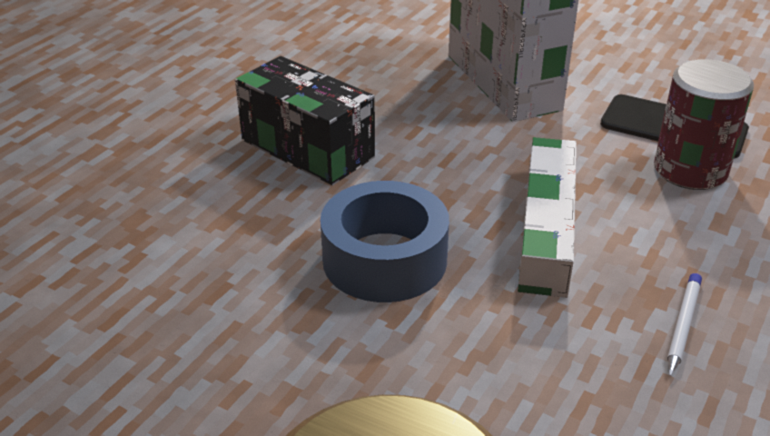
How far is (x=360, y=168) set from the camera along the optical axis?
0.927m

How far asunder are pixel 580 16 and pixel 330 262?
618 millimetres

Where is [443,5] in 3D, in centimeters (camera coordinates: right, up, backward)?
(8.1, 29.2, -123.8)

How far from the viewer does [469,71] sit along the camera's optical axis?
1.070 m

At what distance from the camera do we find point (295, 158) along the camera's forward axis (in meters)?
0.920

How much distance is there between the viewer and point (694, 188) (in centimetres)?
89.0

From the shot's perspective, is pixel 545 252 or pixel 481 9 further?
pixel 481 9

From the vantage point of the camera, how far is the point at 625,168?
0.926m

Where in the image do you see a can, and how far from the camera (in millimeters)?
[703,123], 847 millimeters

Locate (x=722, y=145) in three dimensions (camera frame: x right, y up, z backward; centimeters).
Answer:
(32.2, 6.9, -86.0)

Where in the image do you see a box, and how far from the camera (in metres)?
[548, 219], 0.790 metres

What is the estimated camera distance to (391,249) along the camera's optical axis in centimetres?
74.8

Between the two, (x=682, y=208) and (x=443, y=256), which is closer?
(x=443, y=256)

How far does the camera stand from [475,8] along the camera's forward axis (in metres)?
1.017

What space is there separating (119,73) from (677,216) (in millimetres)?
666

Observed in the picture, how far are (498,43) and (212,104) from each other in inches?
13.00

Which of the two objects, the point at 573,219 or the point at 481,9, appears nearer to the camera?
the point at 573,219

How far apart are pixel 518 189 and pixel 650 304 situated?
19.1 centimetres

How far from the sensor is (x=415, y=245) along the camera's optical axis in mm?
752
